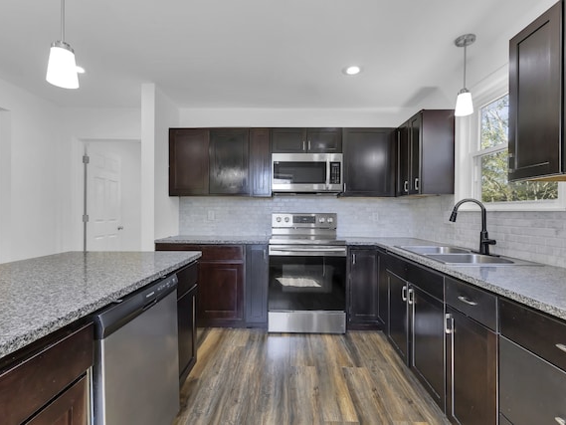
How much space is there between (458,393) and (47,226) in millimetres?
4111

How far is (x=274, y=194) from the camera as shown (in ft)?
11.0

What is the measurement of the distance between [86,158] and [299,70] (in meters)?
2.89

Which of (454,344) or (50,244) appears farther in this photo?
(50,244)

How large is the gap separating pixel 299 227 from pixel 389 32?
207 centimetres

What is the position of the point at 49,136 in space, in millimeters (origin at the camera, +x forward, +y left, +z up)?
(3292, 2724, 880)

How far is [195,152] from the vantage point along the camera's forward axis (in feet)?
10.4

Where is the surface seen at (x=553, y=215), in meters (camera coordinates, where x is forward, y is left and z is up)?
(1.65, -1.56, -0.02)

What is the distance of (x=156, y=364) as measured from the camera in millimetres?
1314

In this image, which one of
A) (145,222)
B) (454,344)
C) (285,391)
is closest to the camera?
(454,344)

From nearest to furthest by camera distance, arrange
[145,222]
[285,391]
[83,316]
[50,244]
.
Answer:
[83,316]
[285,391]
[145,222]
[50,244]

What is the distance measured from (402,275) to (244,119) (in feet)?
8.06

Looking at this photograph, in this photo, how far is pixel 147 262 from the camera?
1.61 meters

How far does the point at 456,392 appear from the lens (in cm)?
152

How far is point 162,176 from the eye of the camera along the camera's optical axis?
119 inches

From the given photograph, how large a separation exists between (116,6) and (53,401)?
2.04 metres

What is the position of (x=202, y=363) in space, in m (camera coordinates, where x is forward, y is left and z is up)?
(2.26, 0.64, -1.21)

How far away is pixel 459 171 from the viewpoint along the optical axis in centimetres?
253

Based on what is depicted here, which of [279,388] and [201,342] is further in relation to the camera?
[201,342]

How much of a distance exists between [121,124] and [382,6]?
3.14 m

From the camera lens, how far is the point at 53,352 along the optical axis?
792 millimetres

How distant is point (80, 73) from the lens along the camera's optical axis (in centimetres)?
254

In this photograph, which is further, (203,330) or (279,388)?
(203,330)
